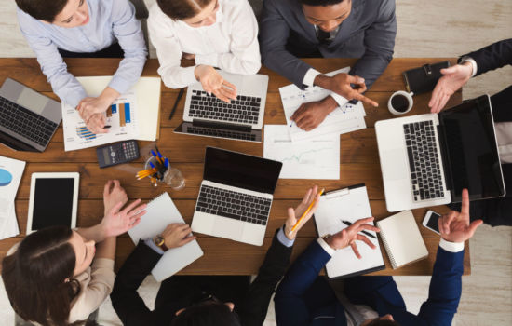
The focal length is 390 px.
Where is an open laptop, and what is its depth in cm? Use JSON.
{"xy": [440, 156], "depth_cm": 136.7}
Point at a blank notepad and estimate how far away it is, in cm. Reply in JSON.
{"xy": [156, 226], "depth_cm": 142.8}
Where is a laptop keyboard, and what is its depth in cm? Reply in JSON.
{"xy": [424, 161], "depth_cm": 137.1}
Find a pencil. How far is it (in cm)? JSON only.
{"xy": [304, 213], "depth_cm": 131.6}
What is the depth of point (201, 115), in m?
1.466
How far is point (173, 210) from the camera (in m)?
1.431
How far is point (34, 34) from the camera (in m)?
1.441
